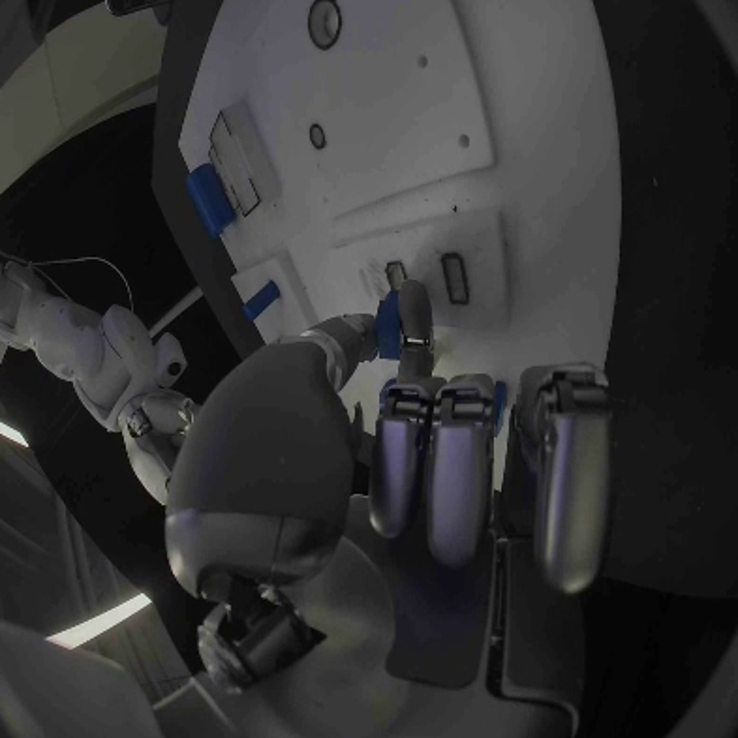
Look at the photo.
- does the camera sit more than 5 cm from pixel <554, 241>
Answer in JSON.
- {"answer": true}
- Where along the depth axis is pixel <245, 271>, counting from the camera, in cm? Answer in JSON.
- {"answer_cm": 26.9}
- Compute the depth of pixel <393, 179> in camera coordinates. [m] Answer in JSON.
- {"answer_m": 0.111}
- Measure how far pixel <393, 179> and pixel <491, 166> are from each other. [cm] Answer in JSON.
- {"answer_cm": 4.8}
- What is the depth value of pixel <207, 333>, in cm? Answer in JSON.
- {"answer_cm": 112.2}
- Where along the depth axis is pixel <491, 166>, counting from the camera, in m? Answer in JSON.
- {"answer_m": 0.083}
